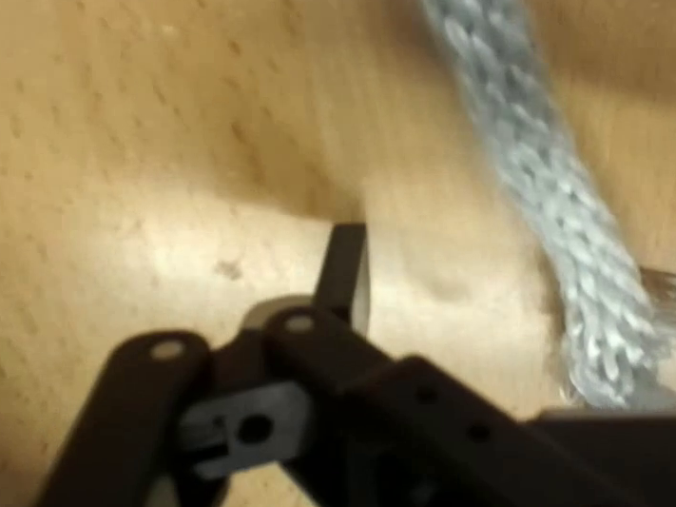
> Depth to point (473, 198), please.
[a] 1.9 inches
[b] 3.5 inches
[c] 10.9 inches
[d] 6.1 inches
d
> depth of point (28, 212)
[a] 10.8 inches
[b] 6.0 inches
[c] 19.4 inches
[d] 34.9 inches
b
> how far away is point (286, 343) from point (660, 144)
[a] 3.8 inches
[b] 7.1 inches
a
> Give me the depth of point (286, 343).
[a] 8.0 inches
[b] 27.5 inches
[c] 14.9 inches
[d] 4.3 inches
d
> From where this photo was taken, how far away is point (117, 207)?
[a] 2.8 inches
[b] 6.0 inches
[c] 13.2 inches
b
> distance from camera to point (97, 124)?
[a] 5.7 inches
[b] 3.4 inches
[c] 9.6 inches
a
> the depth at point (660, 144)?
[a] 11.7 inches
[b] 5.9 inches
b
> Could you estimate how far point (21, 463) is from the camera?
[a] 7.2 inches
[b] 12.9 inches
a
